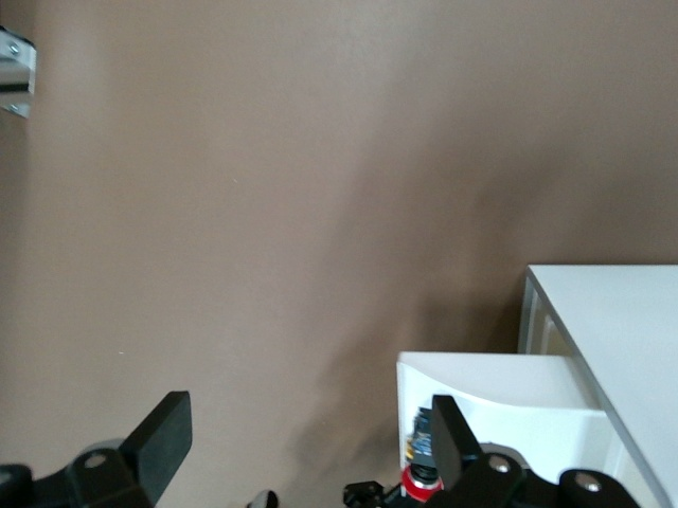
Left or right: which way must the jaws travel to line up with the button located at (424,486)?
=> right
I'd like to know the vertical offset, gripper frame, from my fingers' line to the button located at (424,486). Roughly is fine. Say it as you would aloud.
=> sixteen centimetres down
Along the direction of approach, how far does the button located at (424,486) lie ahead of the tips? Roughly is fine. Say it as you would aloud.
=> seventeen centimetres
